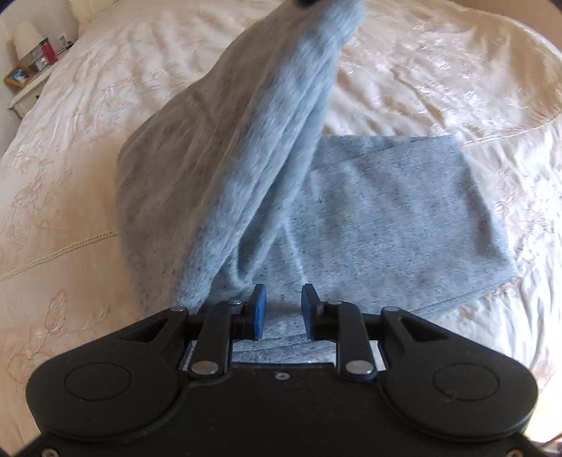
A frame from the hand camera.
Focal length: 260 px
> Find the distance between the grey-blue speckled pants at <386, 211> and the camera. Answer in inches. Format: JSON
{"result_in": 8.8}
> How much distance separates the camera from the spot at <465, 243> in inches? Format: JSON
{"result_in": 8.0}
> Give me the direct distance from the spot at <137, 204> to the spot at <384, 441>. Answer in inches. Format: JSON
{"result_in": 8.6}
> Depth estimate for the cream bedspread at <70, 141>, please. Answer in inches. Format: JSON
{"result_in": 12.1}
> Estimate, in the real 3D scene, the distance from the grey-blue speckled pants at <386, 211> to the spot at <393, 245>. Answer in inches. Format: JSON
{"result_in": 1.3}
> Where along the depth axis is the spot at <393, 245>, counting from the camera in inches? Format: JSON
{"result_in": 8.2}
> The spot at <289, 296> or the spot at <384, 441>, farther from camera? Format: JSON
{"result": "spot at <289, 296>"}
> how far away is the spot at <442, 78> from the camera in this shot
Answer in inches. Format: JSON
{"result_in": 13.6}
